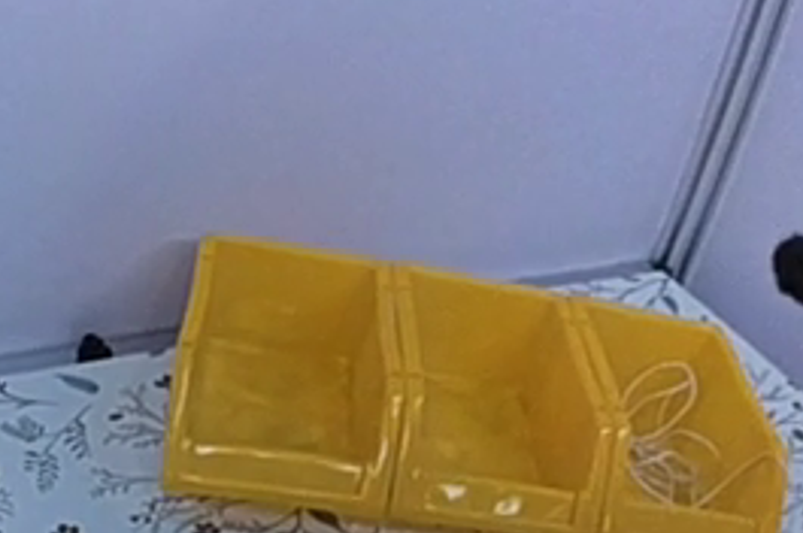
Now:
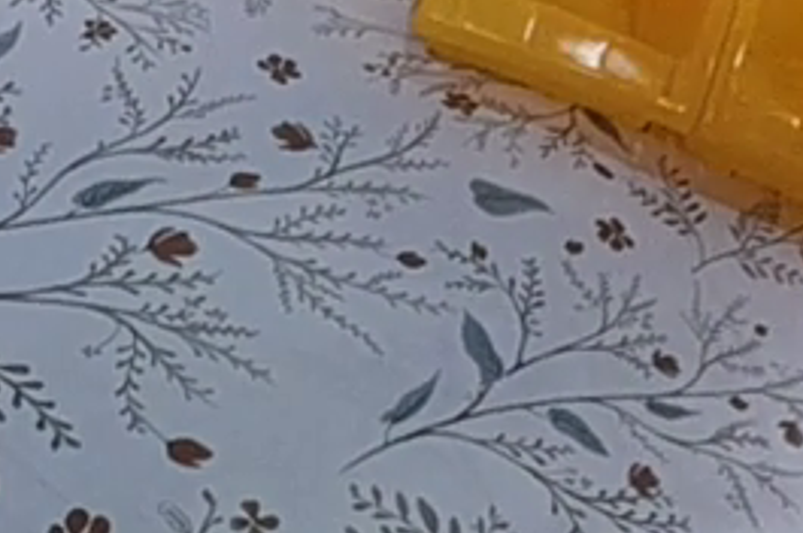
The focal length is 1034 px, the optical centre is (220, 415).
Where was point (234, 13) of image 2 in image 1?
[30, 492]
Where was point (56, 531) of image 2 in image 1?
out of view
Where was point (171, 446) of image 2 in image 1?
out of view
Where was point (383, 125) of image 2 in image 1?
out of view
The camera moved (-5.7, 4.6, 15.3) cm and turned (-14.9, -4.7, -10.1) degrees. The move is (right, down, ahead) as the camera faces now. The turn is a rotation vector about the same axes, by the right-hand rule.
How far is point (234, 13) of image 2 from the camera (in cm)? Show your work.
In image 1: (30, 492)
Lens distortion: too large to triangulate
Depth ≈ 39.7 cm
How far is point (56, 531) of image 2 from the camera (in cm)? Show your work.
In image 1: out of view, so can't triangulate
Depth ≈ 25.9 cm
